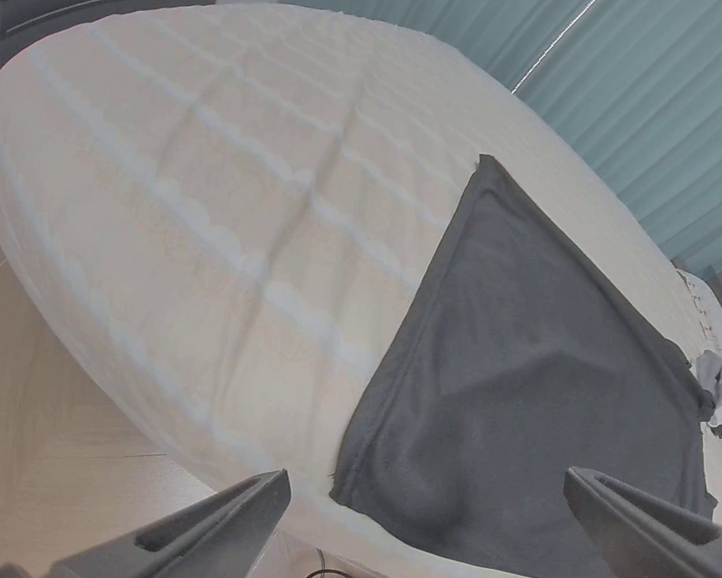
Between the surface at (644, 265) and the surface at (513, 559), the one that lies farther from the camera is the surface at (644, 265).
The surface at (378, 330) is at a depth of 17.8 centimeters.
From the viewpoint of this photo, the surface at (293, 569) is 37.4 centimeters away.
Between the surface at (348, 544) and the surface at (599, 363), the one closer to the camera is the surface at (348, 544).
